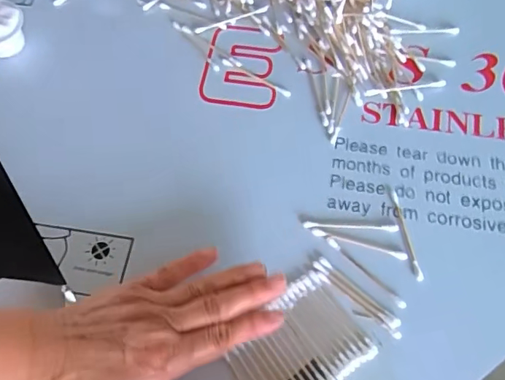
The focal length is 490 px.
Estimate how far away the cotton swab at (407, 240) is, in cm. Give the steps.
Edges: (389, 186), (420, 281)
Real span ≈ 7.8 cm
Span in pixels = sqrt((420 - 389)^2 + (281 - 186)^2) = 100 px
Depth = focal length * real span / span in pixels = 490 * 7.8 / 100 = 38.2 cm
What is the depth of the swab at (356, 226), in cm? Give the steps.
Edges: (302, 225), (399, 228)
Real span ≈ 7.6 cm
Span in pixels = sqrt((399 - 302)^2 + (228 - 225)^2) = 97 px
Depth = focal length * real span / span in pixels = 490 * 7.6 / 97 = 38.4 cm
